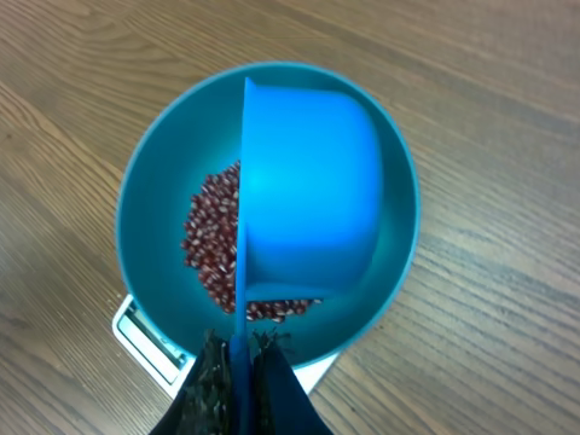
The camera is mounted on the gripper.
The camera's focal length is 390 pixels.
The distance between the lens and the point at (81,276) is 34 centimetres.
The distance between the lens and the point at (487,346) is 26 centimetres.
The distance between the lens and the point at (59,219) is 36 centimetres.
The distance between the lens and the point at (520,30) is 30 centimetres.
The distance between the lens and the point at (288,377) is 7 centimetres.
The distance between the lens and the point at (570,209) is 27 centimetres.
